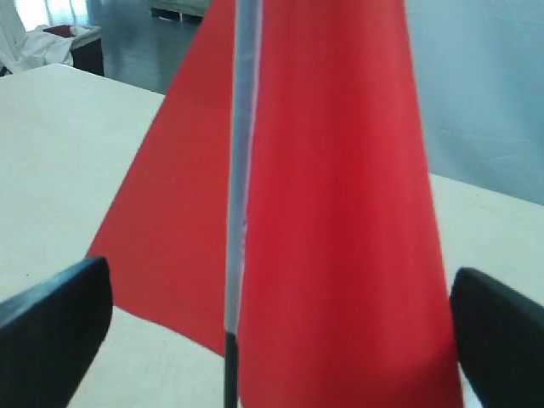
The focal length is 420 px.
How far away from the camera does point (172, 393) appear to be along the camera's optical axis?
0.246 meters

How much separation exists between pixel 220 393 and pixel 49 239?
0.204m

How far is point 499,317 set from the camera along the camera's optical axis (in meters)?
0.097

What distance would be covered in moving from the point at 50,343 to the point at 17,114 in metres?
0.566

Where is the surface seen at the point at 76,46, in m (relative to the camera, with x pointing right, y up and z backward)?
(-0.989, 0.717, -2.156)

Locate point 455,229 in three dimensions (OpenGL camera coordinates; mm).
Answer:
(172, -40, -395)

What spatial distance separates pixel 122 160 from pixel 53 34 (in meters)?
2.052

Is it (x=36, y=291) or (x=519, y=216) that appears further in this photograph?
(x=519, y=216)

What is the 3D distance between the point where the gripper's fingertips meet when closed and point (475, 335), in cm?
5.2

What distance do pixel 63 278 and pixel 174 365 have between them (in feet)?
0.590

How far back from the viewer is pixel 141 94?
2.116 feet

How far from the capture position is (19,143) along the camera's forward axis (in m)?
0.493

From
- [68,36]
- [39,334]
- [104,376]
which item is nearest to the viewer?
[39,334]

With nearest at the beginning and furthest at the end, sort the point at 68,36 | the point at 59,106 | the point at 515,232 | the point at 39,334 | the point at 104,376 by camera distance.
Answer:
1. the point at 39,334
2. the point at 104,376
3. the point at 515,232
4. the point at 59,106
5. the point at 68,36

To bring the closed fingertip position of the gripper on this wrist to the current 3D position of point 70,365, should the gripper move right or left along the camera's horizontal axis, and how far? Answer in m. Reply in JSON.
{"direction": "left", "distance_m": 0.049}

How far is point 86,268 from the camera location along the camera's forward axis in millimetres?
112

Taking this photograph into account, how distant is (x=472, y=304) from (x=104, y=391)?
0.220 meters

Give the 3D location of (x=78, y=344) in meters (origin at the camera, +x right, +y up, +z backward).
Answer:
(-0.047, -0.039, -0.103)

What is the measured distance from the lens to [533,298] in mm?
325

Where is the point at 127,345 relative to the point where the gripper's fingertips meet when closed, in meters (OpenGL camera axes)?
(-0.094, -0.068, -0.152)

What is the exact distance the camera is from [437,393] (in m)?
0.096

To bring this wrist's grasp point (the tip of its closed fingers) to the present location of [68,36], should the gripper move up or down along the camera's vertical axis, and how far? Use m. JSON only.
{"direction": "up", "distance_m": 0.817}

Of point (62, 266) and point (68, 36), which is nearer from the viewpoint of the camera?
point (62, 266)

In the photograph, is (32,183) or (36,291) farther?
(32,183)

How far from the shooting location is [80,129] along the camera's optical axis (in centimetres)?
53.1

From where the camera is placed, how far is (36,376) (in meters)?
0.088
